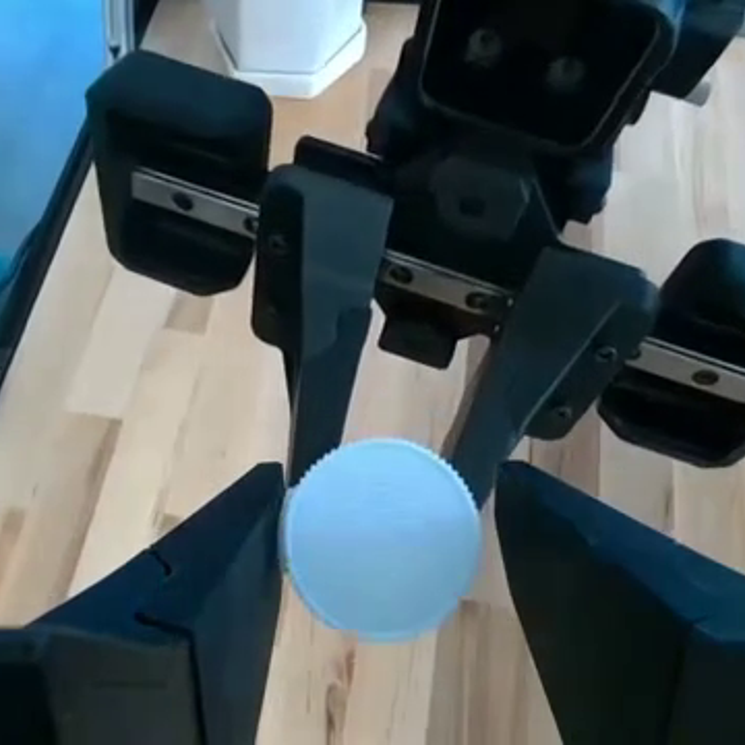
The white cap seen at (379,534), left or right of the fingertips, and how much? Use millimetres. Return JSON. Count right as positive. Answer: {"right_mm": -5}
